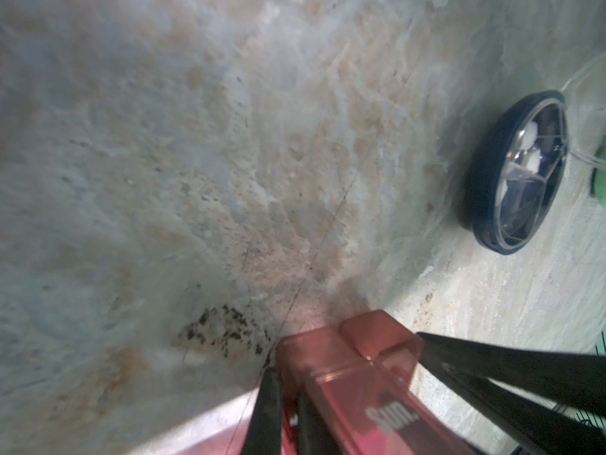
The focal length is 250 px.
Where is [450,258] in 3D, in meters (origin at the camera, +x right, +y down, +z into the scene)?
(0.081, 0.016, 0.146)

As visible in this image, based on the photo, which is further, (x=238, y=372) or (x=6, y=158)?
(x=238, y=372)

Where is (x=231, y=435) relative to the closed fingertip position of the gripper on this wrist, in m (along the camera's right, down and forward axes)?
(-0.022, 0.025, 0.002)

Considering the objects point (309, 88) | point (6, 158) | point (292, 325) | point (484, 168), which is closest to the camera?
point (6, 158)

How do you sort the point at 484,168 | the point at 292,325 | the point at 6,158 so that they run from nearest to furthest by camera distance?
the point at 6,158
the point at 292,325
the point at 484,168

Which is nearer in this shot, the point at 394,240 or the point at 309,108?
the point at 309,108

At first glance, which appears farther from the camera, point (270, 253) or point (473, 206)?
point (473, 206)

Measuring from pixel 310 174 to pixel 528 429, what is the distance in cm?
12.9

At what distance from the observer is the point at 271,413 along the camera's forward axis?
6.9cm

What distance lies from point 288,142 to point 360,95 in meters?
0.03

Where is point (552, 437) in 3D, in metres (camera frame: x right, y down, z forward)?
(0.096, 0.076, 0.104)

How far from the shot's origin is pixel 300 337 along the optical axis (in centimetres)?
10.0

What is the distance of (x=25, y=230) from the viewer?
0.05 meters

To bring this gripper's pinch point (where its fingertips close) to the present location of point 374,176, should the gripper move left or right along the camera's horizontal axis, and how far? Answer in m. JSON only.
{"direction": "right", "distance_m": 0.034}

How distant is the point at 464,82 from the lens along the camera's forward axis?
0.12m

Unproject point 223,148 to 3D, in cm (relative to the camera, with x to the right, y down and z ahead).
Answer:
(-2.2, -2.1, 7.0)

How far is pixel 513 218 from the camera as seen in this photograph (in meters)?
0.15

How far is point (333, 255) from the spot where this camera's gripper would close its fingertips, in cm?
4.5

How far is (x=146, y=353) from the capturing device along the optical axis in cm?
7.2

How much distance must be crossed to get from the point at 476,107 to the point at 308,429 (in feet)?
0.46

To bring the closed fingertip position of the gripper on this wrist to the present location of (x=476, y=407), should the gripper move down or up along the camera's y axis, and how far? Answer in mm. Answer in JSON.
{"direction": "down", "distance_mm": 24}

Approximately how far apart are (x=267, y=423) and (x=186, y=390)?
0.03 m

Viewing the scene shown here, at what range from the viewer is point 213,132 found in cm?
6.8

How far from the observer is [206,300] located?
78mm

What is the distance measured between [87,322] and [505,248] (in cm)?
17.8

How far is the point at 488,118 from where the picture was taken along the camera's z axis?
0.430ft

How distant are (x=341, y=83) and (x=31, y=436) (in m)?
0.13
